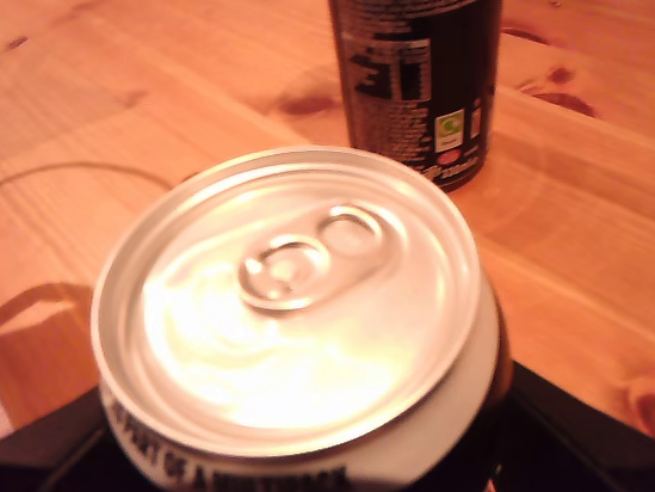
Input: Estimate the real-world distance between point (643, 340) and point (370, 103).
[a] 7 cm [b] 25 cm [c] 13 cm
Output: [c] 13 cm
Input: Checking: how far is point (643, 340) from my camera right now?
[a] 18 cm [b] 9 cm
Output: [a] 18 cm
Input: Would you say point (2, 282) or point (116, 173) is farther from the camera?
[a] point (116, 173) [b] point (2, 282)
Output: [a] point (116, 173)
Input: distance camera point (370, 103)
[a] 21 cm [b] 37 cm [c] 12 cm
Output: [a] 21 cm
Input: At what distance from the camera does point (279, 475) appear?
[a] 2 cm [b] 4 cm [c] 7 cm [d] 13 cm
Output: [c] 7 cm
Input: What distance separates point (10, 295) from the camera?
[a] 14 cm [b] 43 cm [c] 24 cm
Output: [c] 24 cm
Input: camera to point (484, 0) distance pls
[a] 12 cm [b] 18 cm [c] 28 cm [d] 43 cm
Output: [b] 18 cm
